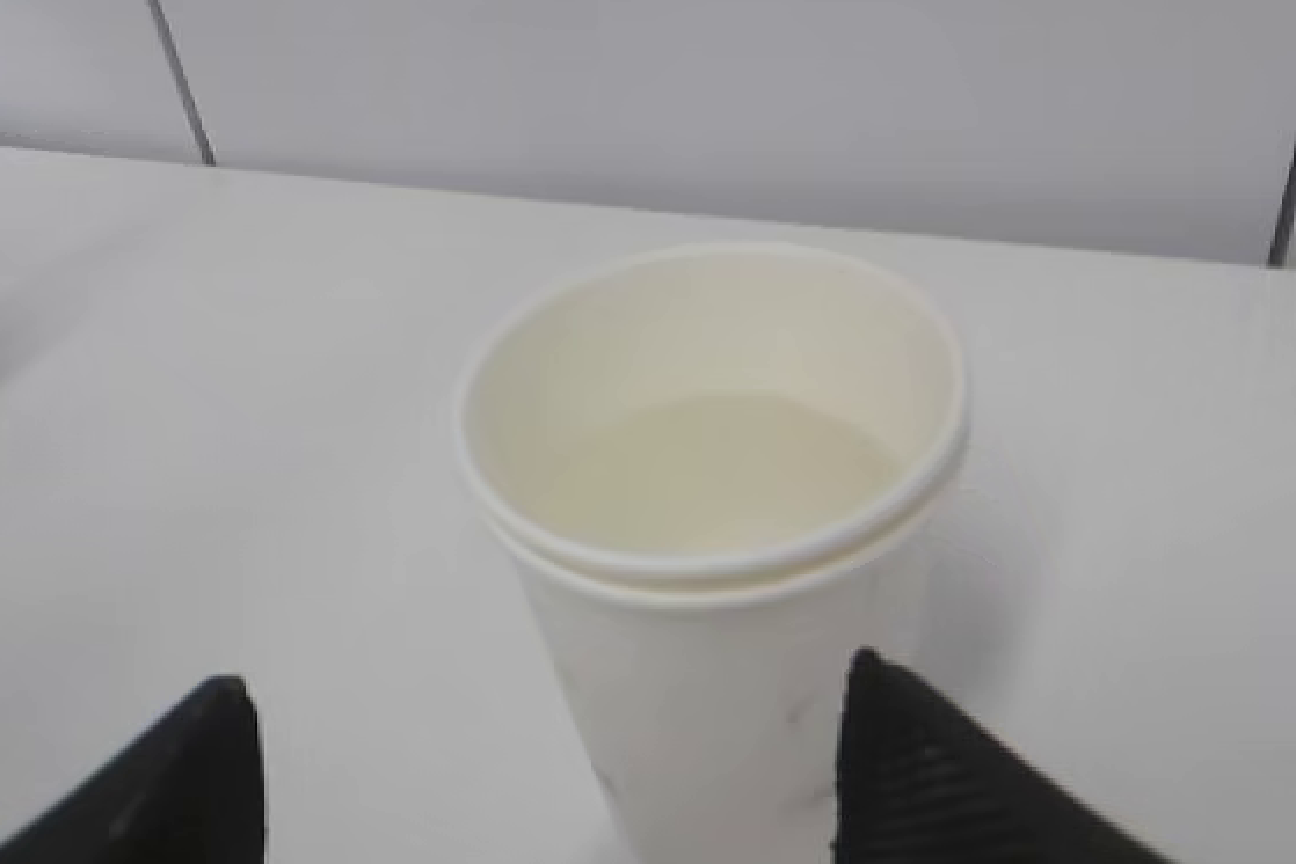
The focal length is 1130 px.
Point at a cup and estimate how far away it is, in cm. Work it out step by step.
Location: (710, 434)
Edge pixels: (607, 805), (760, 244)
Size in pixels = √((760 − 607)² + (805 − 244)²) = 581 px
Physical size ≈ 9.7 cm
Distance = focal length × physical size ÷ size in pixels = 1130 × 9.7 ÷ 581 = 18.9 cm
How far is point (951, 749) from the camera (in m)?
0.097
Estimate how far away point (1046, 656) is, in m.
0.221
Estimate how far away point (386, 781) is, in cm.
22.5
